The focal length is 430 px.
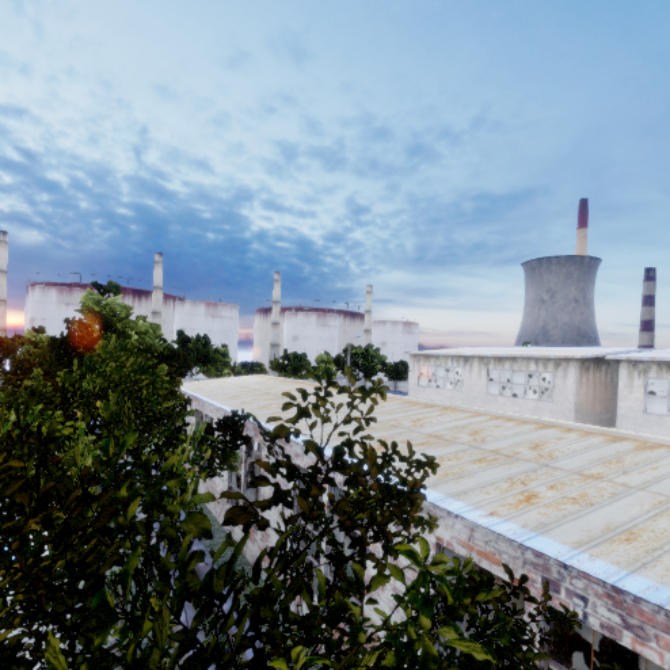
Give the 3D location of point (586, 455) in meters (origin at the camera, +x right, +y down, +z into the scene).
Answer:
(5.31, 2.57, 9.10)

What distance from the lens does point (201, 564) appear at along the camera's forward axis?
39.3 ft

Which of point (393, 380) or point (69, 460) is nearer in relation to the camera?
point (69, 460)

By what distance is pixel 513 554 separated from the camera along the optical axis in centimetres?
597

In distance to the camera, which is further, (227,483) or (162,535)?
(227,483)

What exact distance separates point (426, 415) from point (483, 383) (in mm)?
22216

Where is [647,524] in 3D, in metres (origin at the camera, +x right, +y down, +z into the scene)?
(4.33, 2.65, 5.93)

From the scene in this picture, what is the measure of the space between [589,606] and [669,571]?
0.96 metres

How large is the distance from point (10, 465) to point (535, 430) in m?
11.8

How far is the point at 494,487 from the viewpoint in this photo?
7563 mm

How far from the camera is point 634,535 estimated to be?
566 centimetres

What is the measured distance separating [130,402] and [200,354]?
1970 inches

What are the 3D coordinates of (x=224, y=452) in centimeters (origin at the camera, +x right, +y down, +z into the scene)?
(-325, 349, 1250)

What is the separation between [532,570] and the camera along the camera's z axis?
5703 millimetres

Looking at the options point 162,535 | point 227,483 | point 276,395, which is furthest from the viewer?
point 276,395

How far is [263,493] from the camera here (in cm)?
1404

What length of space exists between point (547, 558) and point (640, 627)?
45.0 inches

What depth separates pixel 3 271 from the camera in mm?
70675

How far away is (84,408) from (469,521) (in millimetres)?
10000

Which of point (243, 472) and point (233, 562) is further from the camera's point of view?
point (243, 472)

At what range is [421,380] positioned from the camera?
42.8 m

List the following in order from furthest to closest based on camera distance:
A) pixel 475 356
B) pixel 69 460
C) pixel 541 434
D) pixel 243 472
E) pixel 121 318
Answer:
pixel 475 356, pixel 121 318, pixel 243 472, pixel 541 434, pixel 69 460

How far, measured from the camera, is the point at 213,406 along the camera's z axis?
19925 mm
